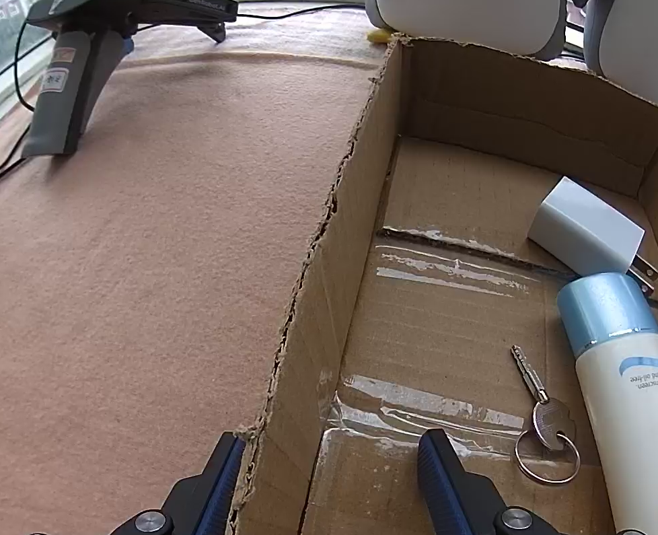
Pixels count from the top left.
Query: Estimate the camera's range to the point at (268, 146).
Result: 22.1cm
Query: Give an estimate of the distance between the point at (268, 146) and the point at (638, 259).
Result: 19.4cm
Query: Depth reading at the point at (638, 259)?
Result: 15.0cm
Query: Please report the distance between the lens and the point at (641, 346).
Result: 10.9cm
Query: What's the depth to the point at (459, 516)?
Result: 7.2cm
